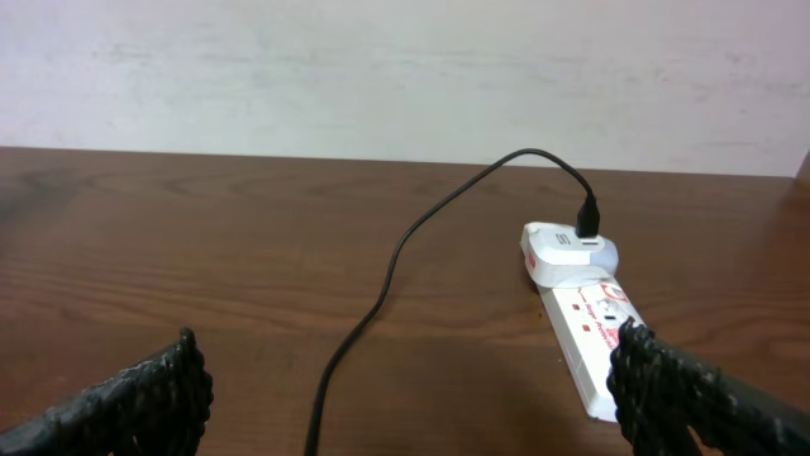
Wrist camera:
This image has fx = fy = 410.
In this picture, the white adapter located at 572,264 is left of the gripper or right? -> Right.
How much reach is still needed along the approach axis to get level with the white adapter located at 572,264? -> 213 mm.
